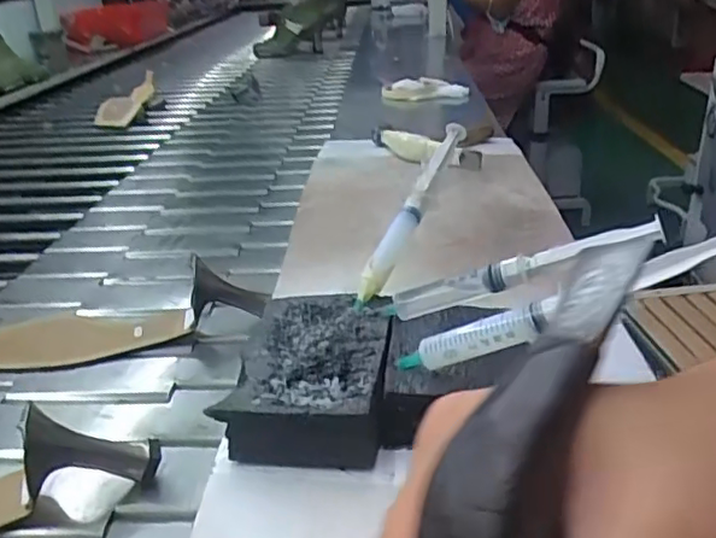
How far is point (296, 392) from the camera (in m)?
0.379
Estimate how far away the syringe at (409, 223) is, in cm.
46.8
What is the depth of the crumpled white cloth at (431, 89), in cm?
119.9
